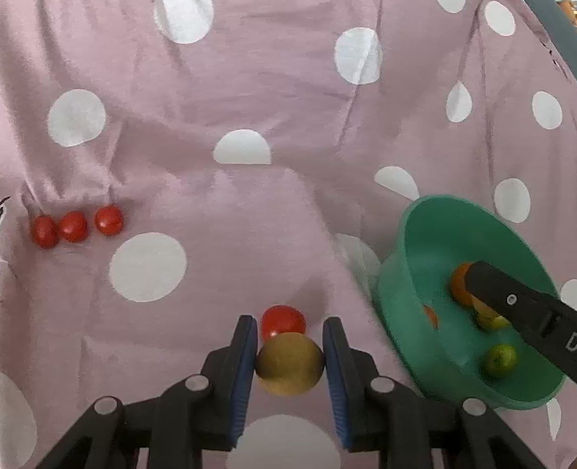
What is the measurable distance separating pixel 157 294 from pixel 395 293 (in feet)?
0.574

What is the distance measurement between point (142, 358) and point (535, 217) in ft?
1.690

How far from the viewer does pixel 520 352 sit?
8.77 inches

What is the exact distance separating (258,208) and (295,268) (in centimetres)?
7.2

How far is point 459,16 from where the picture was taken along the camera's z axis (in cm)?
28.3

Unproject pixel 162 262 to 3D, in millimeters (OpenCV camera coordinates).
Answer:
(-105, 23, 240)

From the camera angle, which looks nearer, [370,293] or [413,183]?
[370,293]

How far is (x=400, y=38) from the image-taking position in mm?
292

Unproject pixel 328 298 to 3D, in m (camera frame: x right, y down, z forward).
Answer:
(0.031, 0.049, 0.230)

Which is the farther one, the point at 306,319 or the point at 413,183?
the point at 413,183

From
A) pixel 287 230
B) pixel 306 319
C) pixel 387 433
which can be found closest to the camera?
pixel 387 433

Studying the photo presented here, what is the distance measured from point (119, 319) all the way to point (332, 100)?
1.022 ft

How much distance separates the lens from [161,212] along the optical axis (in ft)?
0.883

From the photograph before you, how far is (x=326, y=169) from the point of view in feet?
1.191

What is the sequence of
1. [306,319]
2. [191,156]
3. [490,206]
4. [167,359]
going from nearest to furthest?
[167,359] < [306,319] < [191,156] < [490,206]

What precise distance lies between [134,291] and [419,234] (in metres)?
0.255

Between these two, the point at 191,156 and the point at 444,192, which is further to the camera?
the point at 444,192

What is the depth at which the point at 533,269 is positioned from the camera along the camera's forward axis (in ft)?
0.794

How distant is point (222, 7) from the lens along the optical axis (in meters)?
0.234

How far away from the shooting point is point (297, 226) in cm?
27.1

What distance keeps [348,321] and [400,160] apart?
270 millimetres

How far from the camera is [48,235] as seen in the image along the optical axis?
0.212 m

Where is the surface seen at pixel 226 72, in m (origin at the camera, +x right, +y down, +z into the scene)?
(-0.064, -0.168, 0.282)
